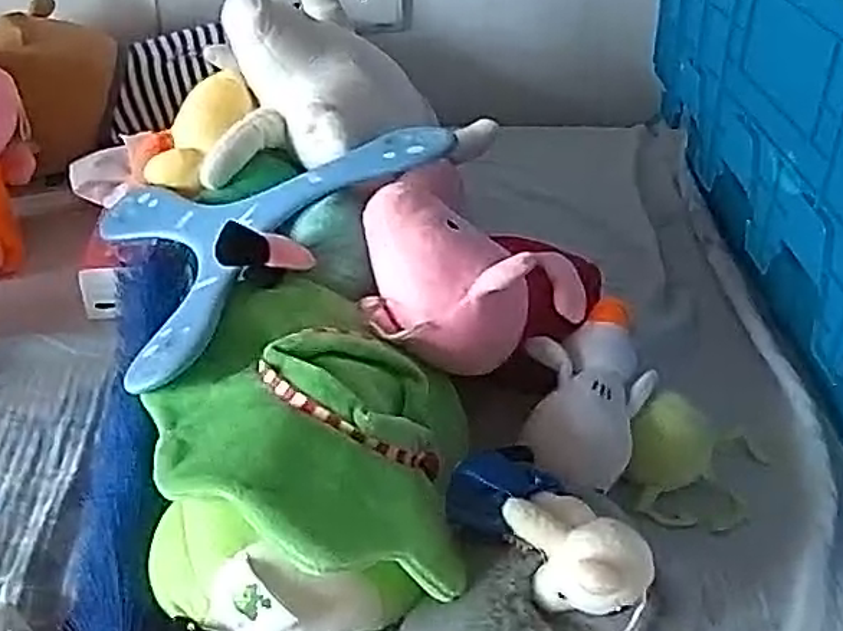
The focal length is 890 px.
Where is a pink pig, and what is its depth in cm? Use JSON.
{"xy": [455, 296], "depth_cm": 47.1}
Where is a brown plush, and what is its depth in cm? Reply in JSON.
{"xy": [64, 63], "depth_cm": 68.8}
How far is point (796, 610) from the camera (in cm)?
45.5
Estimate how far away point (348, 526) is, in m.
0.358
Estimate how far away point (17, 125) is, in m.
0.659
